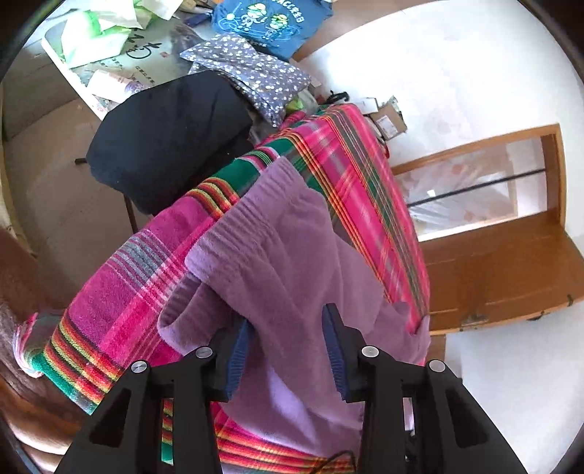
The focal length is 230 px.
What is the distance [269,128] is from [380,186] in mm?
268

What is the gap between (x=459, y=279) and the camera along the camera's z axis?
122.4cm

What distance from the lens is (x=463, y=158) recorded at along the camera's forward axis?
123.5 centimetres

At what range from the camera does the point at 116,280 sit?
0.301ft

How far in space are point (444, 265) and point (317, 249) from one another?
1719mm

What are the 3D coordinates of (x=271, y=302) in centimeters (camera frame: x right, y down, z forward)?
(-1.1, 2.9, 12.5)

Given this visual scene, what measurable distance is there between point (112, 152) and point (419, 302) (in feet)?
2.56

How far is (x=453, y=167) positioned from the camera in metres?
1.33

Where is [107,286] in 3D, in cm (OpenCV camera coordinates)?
(-9.7, 1.9, 8.8)

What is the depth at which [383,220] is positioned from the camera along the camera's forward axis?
421 mm

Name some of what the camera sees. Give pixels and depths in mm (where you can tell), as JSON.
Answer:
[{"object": "purple fleece garment", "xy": [292, 255], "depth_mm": 155}, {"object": "black garment", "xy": [171, 134], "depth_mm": 219}, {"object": "dotted grey-blue folded cloth", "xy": [252, 73], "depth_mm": 290}, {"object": "blue printed shirt", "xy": [270, 22]}]

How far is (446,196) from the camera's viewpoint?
1.51 metres

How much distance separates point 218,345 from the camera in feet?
0.27

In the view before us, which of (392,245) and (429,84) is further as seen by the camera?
(429,84)

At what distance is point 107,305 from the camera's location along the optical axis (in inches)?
3.33

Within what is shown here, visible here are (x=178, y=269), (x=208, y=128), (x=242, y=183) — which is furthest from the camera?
(x=208, y=128)

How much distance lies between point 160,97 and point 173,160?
96 mm

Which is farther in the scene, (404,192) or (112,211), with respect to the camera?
(404,192)
